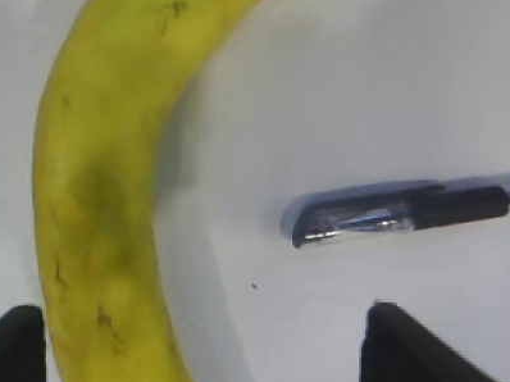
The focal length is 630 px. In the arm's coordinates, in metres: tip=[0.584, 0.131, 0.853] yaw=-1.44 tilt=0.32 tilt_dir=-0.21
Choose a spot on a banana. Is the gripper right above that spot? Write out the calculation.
Banana: pixel (142, 36)
Going straight down, the gripper lands at: (175, 269)
Gap right in the image: about -0.012 m
Gap up in the image: about 0.065 m
Image right, in the arm's axes = (cos(yaw), sin(yaw)) = (cos(-1.44), sin(-1.44)) = (0.130, -0.991)
Image up, in the arm's axes = (-sin(yaw), cos(yaw)) = (0.991, 0.130)
Move = gap right * image right + gap up * image up = -0.012 * (0.130, -0.991) + 0.065 * (0.991, 0.130) = (0.063, 0.020) m
Target = tip + move = (0.584, 0.131) + (0.063, 0.020) = (0.647, 0.151) m
Distance to move = sqrt(0.063^2 + 0.020^2) = 0.066 m
Lined up (within 0.02 m)? 0.066 >= 0.02, so no
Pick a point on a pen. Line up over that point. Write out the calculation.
Pen: pixel (438, 204)
Going straight down, the gripper lands at: (175, 269)
Gap right in the image: about 0.079 m
Gap up in the image: about 0.021 m
Image right, in the arm's axes = (cos(yaw), sin(yaw)) = (cos(-1.44), sin(-1.44)) = (0.130, -0.991)
Image up, in the arm's axes = (-sin(yaw), cos(yaw)) = (0.991, 0.130)
Move = gap right * image right + gap up * image up = 0.079 * (0.130, -0.991) + 0.021 * (0.991, 0.130) = (0.031, -0.076) m
Target = tip + move = (0.584, 0.131) + (0.031, -0.076) = (0.615, 0.055) m
Distance to move = sqrt(0.031^2 + (-0.076)^2) = 0.082 m
Lined up before moving (within 0.02 m)? 0.082 >= 0.02, so no
